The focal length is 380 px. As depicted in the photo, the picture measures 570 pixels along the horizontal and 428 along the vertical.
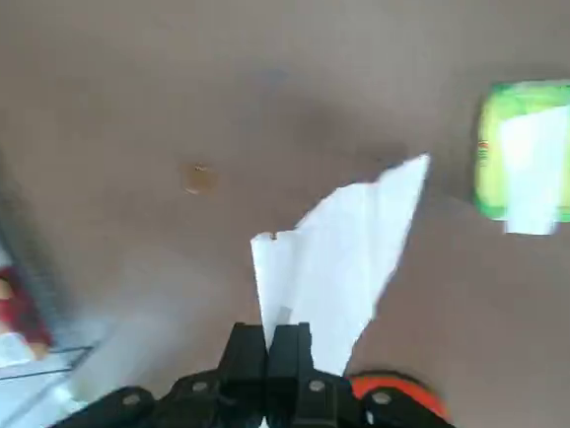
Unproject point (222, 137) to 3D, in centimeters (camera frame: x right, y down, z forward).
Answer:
(-7.3, -9.0, 45.2)

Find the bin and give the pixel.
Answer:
(417,392)

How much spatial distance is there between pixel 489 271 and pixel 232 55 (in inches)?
15.20

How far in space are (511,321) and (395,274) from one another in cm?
15.4

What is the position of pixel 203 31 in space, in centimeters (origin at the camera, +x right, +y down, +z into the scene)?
(-8.8, -19.8, 41.7)

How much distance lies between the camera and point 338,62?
1.316 feet

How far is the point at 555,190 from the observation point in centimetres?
34.8

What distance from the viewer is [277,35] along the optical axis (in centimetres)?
40.4

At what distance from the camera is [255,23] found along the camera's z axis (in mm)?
404

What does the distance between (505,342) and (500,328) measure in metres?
0.022

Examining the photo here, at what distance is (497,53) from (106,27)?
41.8 centimetres

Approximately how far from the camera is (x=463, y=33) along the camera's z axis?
0.370 metres

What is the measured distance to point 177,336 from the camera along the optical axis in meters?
0.566

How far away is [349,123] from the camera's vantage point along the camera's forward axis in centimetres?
41.9

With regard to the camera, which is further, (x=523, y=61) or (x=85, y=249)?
(x=85, y=249)

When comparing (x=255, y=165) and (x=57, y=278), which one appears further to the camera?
(x=57, y=278)

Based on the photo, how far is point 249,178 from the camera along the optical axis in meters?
0.462
